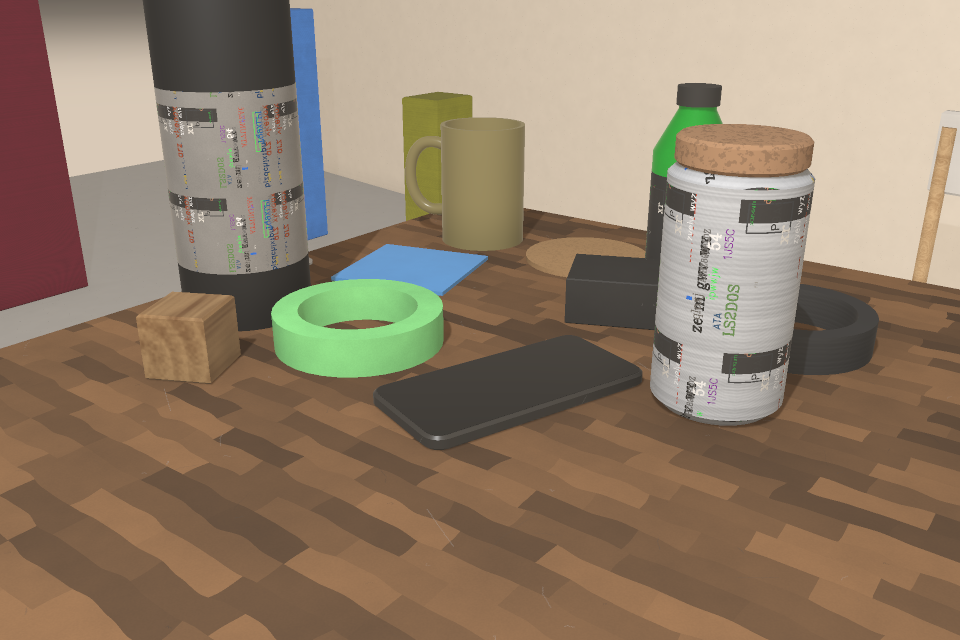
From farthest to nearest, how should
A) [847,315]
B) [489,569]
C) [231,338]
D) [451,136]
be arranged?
1. [451,136]
2. [847,315]
3. [231,338]
4. [489,569]

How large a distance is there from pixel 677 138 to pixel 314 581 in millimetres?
269

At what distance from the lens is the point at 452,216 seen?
747mm

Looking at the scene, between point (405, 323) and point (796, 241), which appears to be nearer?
point (796, 241)

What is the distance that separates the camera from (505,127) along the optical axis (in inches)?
30.28

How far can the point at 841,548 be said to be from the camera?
0.362m

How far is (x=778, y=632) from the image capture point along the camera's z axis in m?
0.316

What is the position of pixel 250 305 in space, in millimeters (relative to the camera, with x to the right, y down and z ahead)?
(-151, -10, 574)

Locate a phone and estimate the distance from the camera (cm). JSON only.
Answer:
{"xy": [503, 390], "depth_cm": 47.9}

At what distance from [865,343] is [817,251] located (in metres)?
2.620

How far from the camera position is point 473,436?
44.2 centimetres

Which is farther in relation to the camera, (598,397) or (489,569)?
(598,397)

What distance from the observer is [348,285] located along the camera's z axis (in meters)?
0.592

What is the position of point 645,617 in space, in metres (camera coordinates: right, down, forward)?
(0.061, 0.110, 0.323)

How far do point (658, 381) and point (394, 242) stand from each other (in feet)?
1.176

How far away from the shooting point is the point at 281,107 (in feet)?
1.796

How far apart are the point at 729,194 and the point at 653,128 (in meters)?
3.054

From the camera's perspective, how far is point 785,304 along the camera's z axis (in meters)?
0.435

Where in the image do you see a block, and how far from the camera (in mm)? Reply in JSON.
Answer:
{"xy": [189, 337], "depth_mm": 494}
